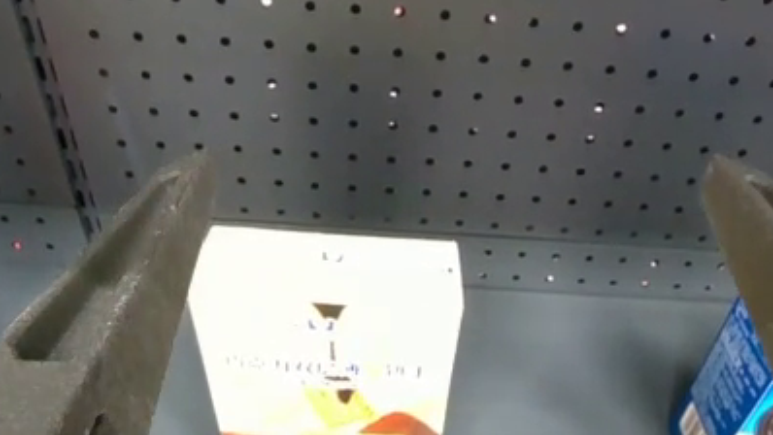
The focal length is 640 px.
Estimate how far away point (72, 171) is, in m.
0.422
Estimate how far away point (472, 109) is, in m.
0.392
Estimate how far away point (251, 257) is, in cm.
28.1
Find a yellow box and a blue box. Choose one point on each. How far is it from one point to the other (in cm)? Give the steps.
Yellow box: at (325, 352), depth ≈ 29.4 cm
Blue box: at (752, 414), depth ≈ 32.4 cm
Difference in the image plane ≈ 21.9 cm
Depth difference = 32.4 - 29.4 = 3.0 cm
Distance = √(difference in the image plane² + depth difference²) = √(21.9² + 3.0²) = 22.1 cm
